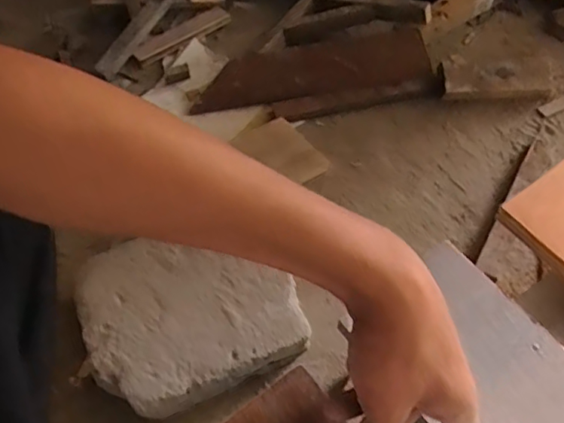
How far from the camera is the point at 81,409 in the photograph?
649 millimetres

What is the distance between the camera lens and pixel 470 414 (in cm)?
29.7

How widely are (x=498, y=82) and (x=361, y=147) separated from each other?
0.230 metres

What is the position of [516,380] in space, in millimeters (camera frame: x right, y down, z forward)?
(159, 115, 370)

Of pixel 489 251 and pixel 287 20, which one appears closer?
pixel 489 251

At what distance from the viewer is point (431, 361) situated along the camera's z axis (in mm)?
274

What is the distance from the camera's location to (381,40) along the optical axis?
886 millimetres

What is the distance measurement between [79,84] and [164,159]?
50mm

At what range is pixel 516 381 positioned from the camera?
369 millimetres

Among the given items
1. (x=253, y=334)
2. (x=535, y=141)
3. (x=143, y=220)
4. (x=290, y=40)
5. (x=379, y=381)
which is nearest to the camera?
(x=143, y=220)

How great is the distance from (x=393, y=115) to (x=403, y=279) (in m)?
0.609

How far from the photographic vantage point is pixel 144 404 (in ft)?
1.890

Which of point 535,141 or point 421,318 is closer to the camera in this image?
point 421,318

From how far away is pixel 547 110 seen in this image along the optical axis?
2.718 ft

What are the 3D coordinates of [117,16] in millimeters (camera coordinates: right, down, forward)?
(-287, -341, 976)

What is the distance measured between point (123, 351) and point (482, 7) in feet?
2.584

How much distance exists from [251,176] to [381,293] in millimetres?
86

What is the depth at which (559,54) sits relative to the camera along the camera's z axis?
0.886m

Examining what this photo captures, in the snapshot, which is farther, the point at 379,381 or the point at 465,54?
the point at 465,54

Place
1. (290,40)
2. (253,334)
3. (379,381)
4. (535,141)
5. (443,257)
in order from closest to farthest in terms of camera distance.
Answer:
(379,381) < (443,257) < (253,334) < (535,141) < (290,40)

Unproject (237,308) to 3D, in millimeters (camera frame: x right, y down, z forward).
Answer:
(-50, 108, 616)

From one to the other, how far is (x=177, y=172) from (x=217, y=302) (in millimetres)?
402

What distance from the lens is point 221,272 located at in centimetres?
64.8
